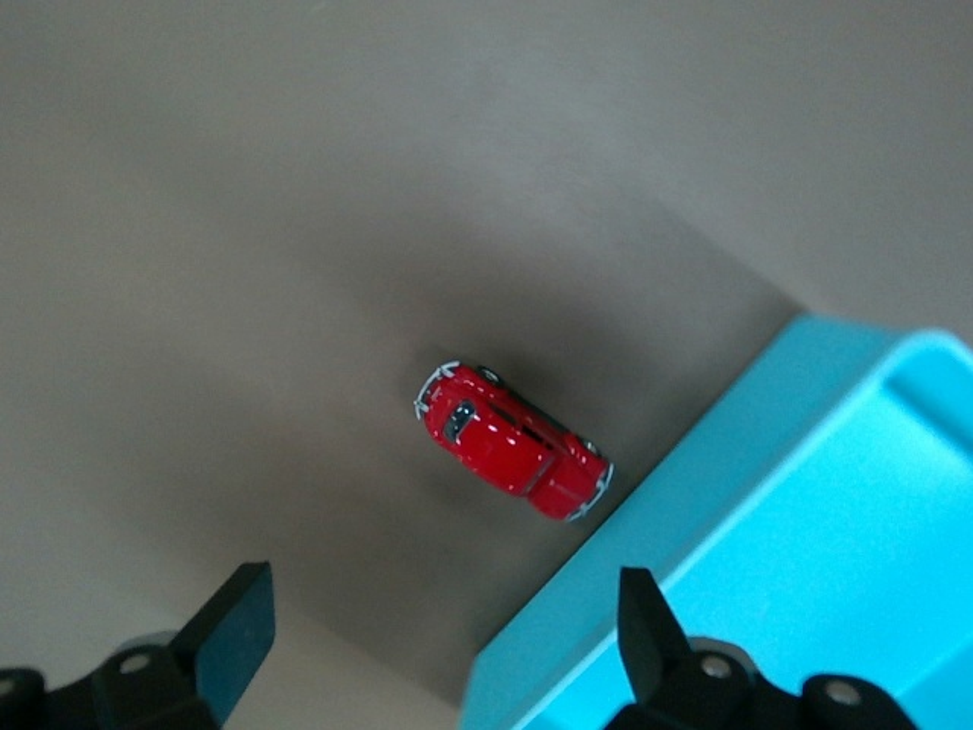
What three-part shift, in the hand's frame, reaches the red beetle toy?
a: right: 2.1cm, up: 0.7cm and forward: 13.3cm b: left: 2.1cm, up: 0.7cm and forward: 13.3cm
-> a
